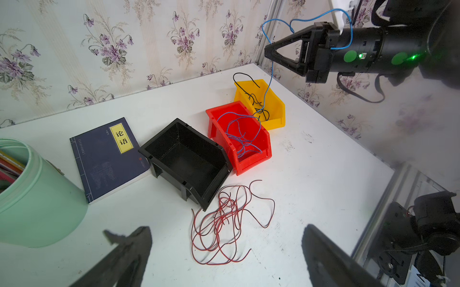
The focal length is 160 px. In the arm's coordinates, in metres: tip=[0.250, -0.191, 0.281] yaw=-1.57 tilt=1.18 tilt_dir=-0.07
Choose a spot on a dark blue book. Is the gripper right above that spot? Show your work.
Dark blue book: pixel (111, 162)
Where the gripper would land: (200, 269)
Offset right in the picture ≈ -0.230 m
Offset up in the picture ≈ 0.186 m
Picture right, in the arm's axes = (cos(yaw), sin(yaw)) = (cos(-1.57), sin(-1.57)) = (0.001, -1.000)
Picture up, in the arm's axes = (-sin(yaw), cos(yaw)) = (1.000, 0.001)
Move = offset right · picture right + offset up · picture up = -0.230 · (0.001, -1.000) + 0.186 · (1.000, 0.001) = (0.186, 0.230) m
Target = tip + move = (0.250, -0.191) + (0.186, 0.230) = (0.436, 0.039) m
Length of the move = √(0.186² + 0.230²) = 0.296 m
Lined up (within 0.02 m)? 0.296 ≥ 0.02, so no
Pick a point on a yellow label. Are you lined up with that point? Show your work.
Yellow label: pixel (122, 140)
Where the gripper would land: (200, 269)
Offset right in the picture ≈ -0.229 m
Offset up in the picture ≈ 0.250 m
Picture right, in the arm's axes = (cos(yaw), sin(yaw)) = (cos(-1.57), sin(-1.57)) = (0.001, -1.000)
Picture up, in the arm's axes = (-sin(yaw), cos(yaw)) = (1.000, 0.001)
Move = offset right · picture right + offset up · picture up = -0.229 · (0.001, -1.000) + 0.250 · (1.000, 0.001) = (0.250, 0.229) m
Target = tip + move = (0.250, -0.191) + (0.250, 0.229) = (0.500, 0.038) m
Length of the move = √(0.250² + 0.229²) = 0.339 m
Lined up (within 0.02 m)? 0.339 ≥ 0.02, so no
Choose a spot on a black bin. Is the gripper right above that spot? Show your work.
Black bin: pixel (189, 159)
Where the gripper would land: (200, 269)
Offset right in the picture ≈ -0.053 m
Offset up in the picture ≈ 0.218 m
Picture right, in the arm's axes = (cos(yaw), sin(yaw)) = (cos(-1.57), sin(-1.57)) = (0.001, -1.000)
Picture up, in the arm's axes = (-sin(yaw), cos(yaw)) = (1.000, 0.001)
Move = offset right · picture right + offset up · picture up = -0.053 · (0.001, -1.000) + 0.218 · (1.000, 0.001) = (0.218, 0.053) m
Target = tip + move = (0.250, -0.191) + (0.218, 0.053) = (0.468, -0.138) m
Length of the move = √(0.218² + 0.053²) = 0.224 m
Lined up (within 0.02 m)? 0.224 ≥ 0.02, so no
